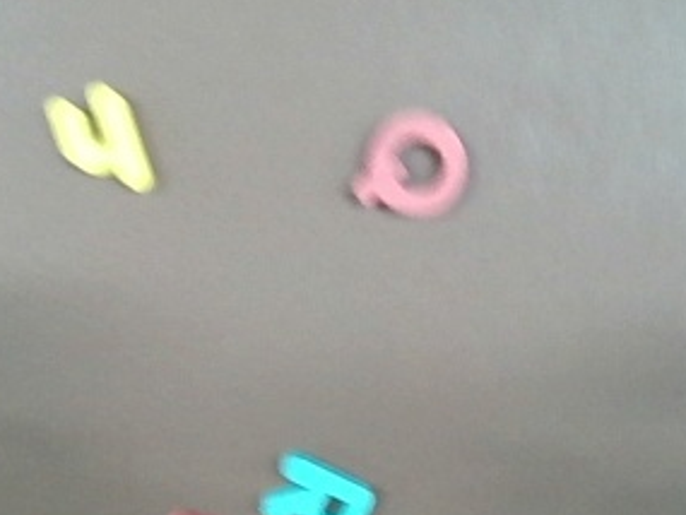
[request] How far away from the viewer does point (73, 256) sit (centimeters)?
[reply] around 31.8 centimeters
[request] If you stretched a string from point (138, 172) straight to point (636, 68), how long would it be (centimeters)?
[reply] around 17.1 centimeters
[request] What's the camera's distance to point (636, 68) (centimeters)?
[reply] around 32.6 centimeters
